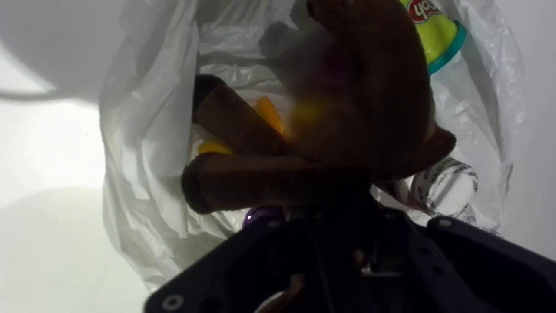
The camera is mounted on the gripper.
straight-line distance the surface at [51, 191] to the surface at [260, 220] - 16 cm
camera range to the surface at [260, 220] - 12 cm
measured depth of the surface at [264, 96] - 21 cm
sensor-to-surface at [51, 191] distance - 20 cm
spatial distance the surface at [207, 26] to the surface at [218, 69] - 3 cm
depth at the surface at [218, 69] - 21 cm
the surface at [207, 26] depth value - 19 cm
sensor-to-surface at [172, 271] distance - 23 cm
